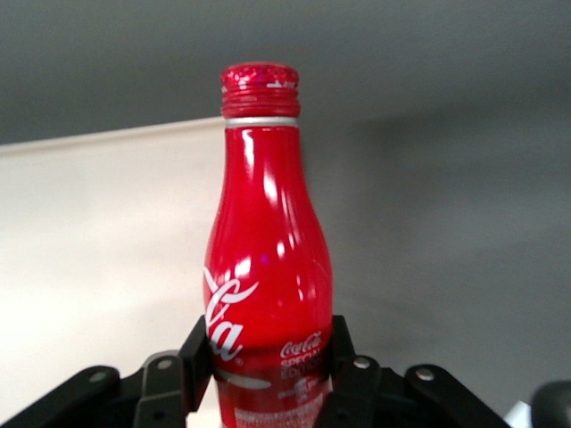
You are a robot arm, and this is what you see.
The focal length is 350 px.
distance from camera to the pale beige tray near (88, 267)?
Roughly 10.5 inches.
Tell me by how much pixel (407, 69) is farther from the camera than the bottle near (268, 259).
Roughly 4.9 inches.
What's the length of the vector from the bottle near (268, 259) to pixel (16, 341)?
Roughly 11.1 inches.
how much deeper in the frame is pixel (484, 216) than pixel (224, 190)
Roughly 4.8 inches.
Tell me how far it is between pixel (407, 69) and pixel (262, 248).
Roughly 7.5 inches.
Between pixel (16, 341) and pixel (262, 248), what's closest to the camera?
Pixel (262, 248).
